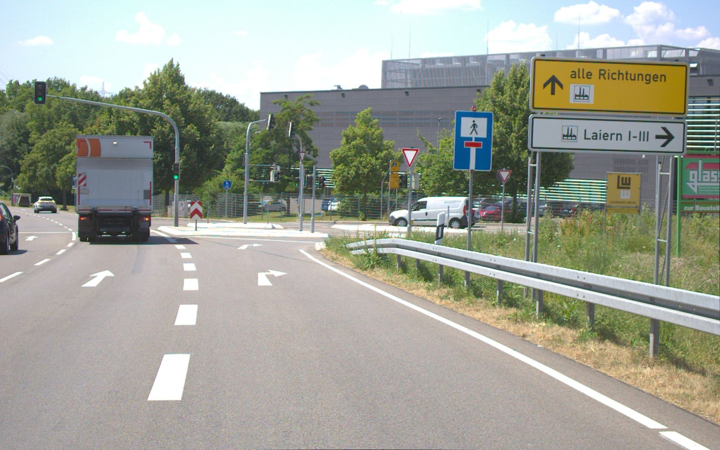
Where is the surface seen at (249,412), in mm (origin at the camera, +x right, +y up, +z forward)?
(-774, -1369, 9219)

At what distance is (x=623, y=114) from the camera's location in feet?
58.9

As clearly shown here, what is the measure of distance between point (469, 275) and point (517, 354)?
8.74 metres

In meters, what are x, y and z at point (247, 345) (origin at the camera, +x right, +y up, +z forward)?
(-1.16, -1.30, 13.44)

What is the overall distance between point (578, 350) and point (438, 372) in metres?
2.02

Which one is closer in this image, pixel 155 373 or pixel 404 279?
pixel 155 373

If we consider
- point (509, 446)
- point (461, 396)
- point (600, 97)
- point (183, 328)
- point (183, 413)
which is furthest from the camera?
point (600, 97)

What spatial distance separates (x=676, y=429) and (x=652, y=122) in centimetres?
985

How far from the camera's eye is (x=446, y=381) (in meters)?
11.0

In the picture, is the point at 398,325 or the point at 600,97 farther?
the point at 600,97

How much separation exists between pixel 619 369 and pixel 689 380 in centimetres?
85

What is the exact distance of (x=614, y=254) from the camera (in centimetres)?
3868

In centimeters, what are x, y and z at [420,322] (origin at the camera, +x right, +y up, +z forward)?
(78, -127, 1601)

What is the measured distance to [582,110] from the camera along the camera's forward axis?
1790 cm

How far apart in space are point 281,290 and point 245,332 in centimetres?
660

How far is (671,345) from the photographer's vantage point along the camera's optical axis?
1210 centimetres

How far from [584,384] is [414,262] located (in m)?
14.9

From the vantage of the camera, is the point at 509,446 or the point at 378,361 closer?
the point at 509,446

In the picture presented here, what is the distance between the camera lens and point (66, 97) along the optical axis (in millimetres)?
59718

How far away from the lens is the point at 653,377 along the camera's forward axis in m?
10.9

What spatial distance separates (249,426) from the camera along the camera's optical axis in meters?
8.68

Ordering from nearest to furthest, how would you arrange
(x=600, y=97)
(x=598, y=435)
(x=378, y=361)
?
(x=598, y=435), (x=378, y=361), (x=600, y=97)

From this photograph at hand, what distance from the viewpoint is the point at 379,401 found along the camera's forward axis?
9767 mm
